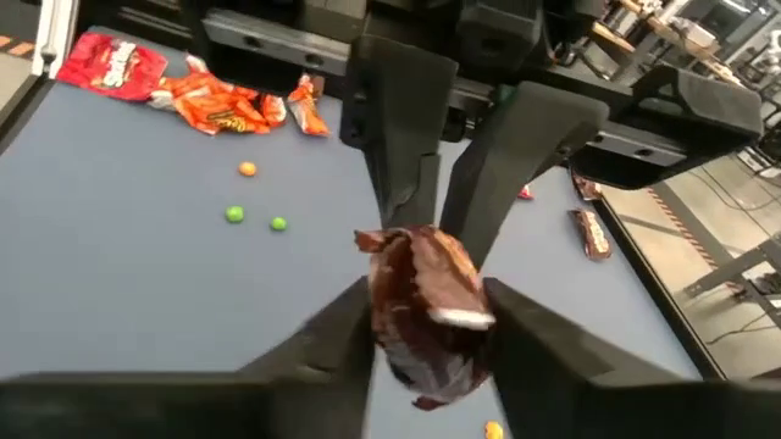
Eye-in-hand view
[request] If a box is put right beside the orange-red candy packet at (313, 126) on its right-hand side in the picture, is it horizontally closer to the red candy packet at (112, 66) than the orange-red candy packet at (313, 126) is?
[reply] No.
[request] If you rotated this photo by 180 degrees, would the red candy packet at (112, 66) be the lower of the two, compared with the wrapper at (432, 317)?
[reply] Yes.
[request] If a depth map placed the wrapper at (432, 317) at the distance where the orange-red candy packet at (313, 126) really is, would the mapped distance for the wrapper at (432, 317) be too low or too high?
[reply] Too high.
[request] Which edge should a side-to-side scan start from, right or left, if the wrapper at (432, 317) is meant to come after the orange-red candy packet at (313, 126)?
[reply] Left.
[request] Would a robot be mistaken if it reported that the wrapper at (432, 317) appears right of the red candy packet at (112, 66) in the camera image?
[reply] No.
